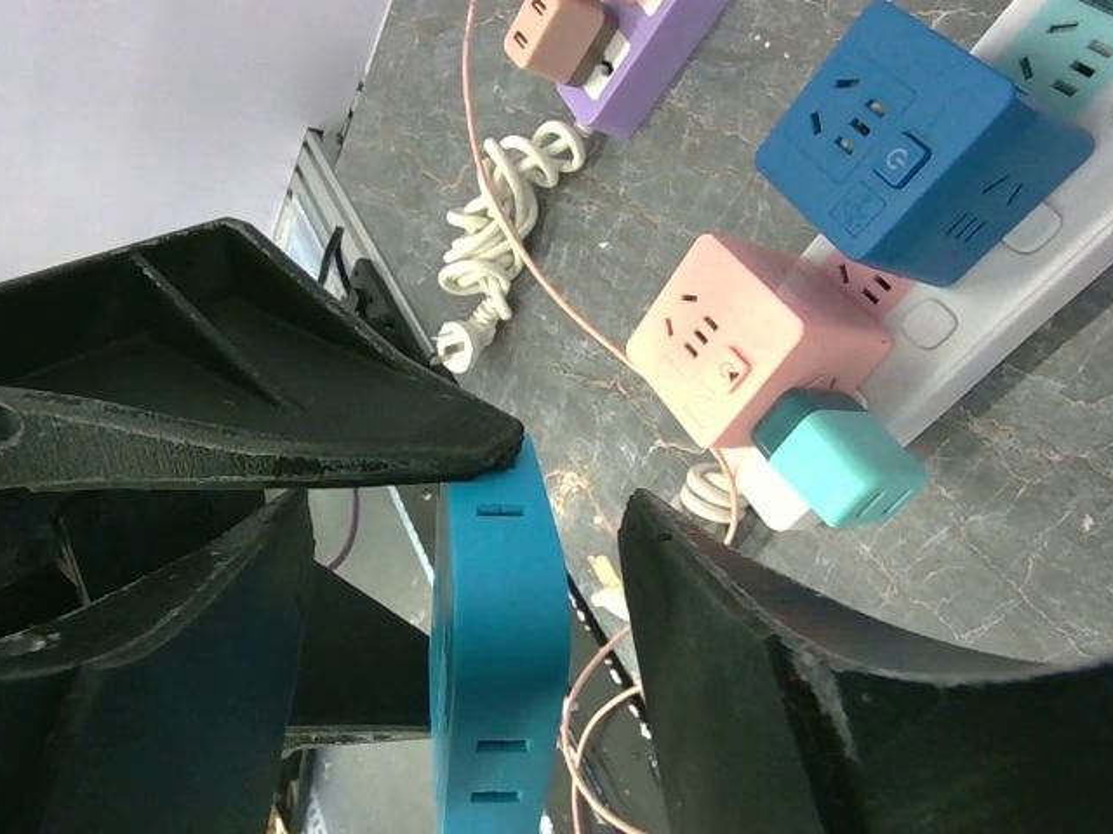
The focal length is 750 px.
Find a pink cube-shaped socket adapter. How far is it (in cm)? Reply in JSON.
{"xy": [752, 330], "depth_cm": 25.8}
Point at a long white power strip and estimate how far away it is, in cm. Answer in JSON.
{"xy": [962, 325], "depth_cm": 25.7}
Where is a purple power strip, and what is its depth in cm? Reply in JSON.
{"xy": [665, 33], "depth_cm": 37.5}
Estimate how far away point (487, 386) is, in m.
0.533
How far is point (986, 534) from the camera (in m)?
0.277
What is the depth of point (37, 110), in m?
0.675
